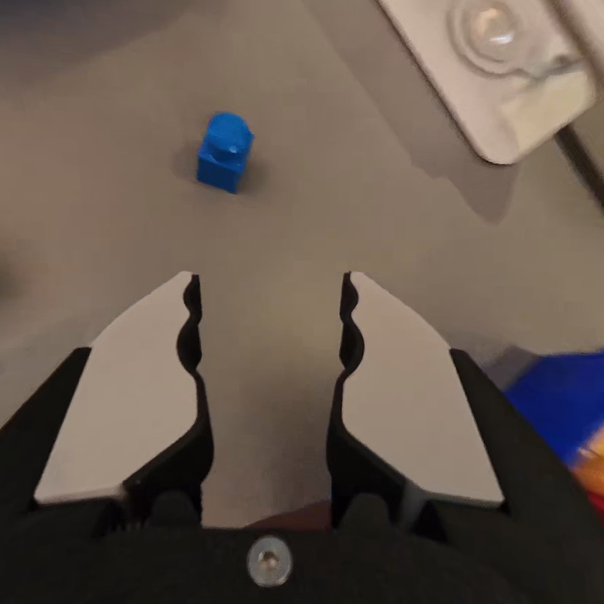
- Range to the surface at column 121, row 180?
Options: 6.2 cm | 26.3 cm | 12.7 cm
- 26.3 cm
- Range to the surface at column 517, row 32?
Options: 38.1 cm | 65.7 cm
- 38.1 cm
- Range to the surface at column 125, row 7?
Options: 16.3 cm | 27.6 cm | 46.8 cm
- 27.6 cm
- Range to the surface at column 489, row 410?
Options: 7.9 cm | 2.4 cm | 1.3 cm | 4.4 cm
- 7.9 cm
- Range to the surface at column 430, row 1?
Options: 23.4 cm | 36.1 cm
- 36.1 cm
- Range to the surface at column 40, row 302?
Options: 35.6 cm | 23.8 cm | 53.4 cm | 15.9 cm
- 23.8 cm
